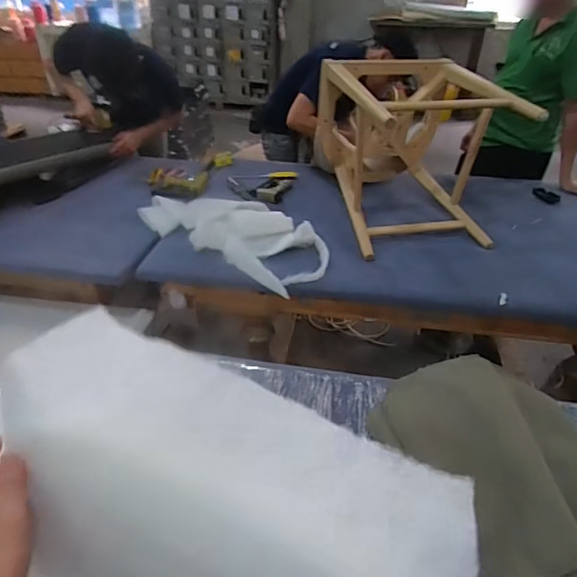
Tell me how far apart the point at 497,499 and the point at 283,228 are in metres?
0.991

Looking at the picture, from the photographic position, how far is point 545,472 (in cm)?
85.6

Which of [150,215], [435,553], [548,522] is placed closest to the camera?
[435,553]

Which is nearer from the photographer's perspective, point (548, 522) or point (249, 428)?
point (249, 428)

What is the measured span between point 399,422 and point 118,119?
1673 millimetres

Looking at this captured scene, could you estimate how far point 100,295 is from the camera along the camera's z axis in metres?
1.500

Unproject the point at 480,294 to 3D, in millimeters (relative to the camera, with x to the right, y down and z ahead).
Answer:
(539, 18, 1281)

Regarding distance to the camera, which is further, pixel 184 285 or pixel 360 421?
pixel 184 285

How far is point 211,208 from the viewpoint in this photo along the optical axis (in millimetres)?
1630

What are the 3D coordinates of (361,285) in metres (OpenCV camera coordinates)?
(0.228, -0.010, 1.418)

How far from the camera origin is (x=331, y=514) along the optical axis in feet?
1.324

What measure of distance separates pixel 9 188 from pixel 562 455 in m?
1.802

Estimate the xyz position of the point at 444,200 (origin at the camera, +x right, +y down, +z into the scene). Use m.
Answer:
(0.558, -0.313, 1.624)

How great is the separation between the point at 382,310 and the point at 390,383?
331 millimetres

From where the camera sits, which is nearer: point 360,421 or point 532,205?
point 360,421

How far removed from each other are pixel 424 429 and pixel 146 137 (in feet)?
5.634

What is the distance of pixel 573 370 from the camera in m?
1.403

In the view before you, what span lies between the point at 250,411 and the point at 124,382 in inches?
5.61

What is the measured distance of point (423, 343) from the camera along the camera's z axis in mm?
2206

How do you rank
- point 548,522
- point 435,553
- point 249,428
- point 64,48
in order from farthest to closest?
point 64,48 > point 548,522 > point 249,428 > point 435,553

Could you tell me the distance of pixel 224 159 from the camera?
2.017 m

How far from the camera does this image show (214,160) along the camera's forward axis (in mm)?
2022

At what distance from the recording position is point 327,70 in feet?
5.008
